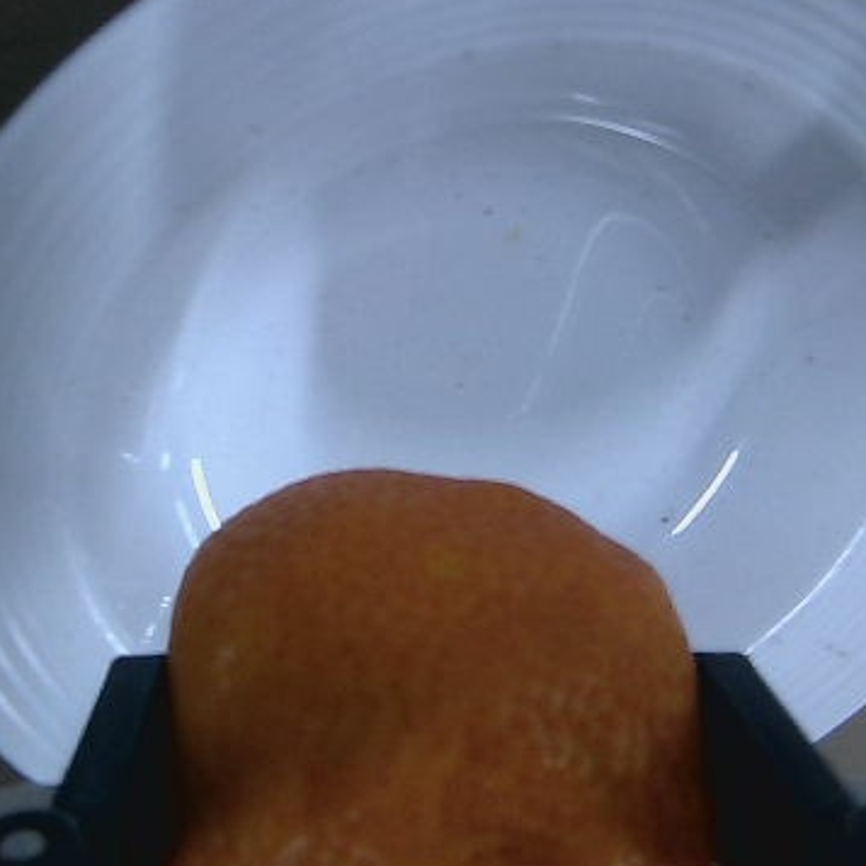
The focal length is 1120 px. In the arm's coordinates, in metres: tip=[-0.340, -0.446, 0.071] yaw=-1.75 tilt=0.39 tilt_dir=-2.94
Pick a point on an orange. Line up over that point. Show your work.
Orange: pixel (433, 685)
Going straight down, the gripper lands at: (339, 419)
Error right in the image ≈ -0.001 m
Error up in the image ≈ 0.018 m, after correcting for the viewing angle (in raw pixels, the point is below the landing spot)
Image right, in the arm's axes = (cos(yaw), sin(yaw)) = (cos(-1.75), sin(-1.75)) = (-0.178, -0.984)
Image up, in the arm's axes = (-sin(yaw), cos(yaw)) = (0.984, -0.178)
Move = error right × image right + error up × image up = -0.001 × (-0.178, -0.984) + 0.018 × (0.984, -0.178) = (0.018, -0.002) m
Goal = tip + move = (-0.340, -0.446) + (0.018, -0.002) = (-0.322, -0.448) m
Length of the move = √(0.018² + (-0.002)²) = 0.018 m
Already lined up (within 0.02 m)? 0.018 < 0.02, so yes
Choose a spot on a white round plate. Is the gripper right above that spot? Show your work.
White round plate: pixel (627, 183)
Going straight down, the gripper lands at: (339, 419)
Error right in the image ≈ 0.053 m
Error up in the image ≈ 0.050 m
Image right, in the arm's axes = (cos(yaw), sin(yaw)) = (cos(-1.75), sin(-1.75)) = (-0.178, -0.984)
Image up, in the arm's axes = (-sin(yaw), cos(yaw)) = (0.984, -0.178)
Move = error right × image right + error up × image up = 0.053 × (-0.178, -0.984) + 0.050 × (0.984, -0.178) = (0.040, -0.061) m
Goal = tip + move = (-0.340, -0.446) + (0.040, -0.061) = (-0.300, -0.507) m
Length of the move = √(0.040² + (-0.061)²) = 0.073 m
Lined up (within 0.02 m)? 0.073 ≥ 0.02, so no
